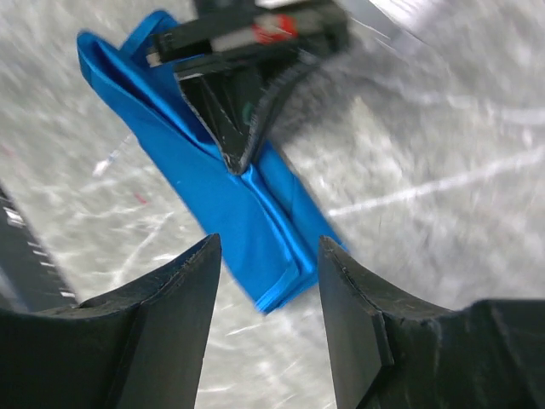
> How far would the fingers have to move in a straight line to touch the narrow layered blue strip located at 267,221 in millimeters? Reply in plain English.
91 millimeters from the fingertips.
